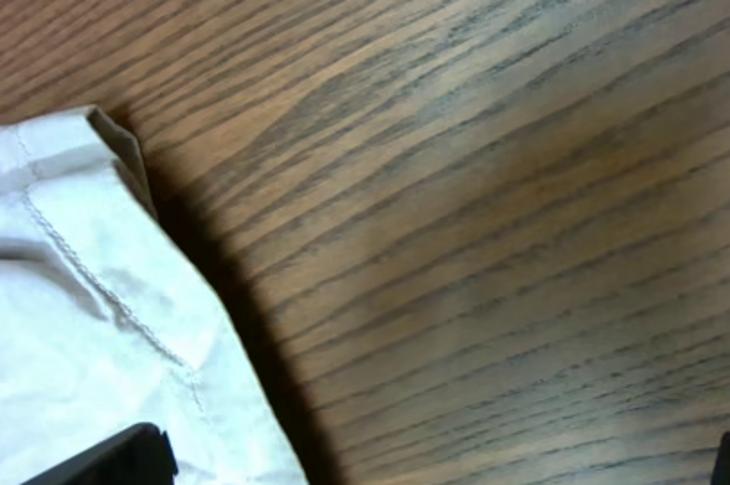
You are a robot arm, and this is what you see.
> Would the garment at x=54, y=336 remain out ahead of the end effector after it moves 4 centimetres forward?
yes
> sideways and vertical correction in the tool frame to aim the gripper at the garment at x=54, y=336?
left by 130 millimetres and down by 37 millimetres
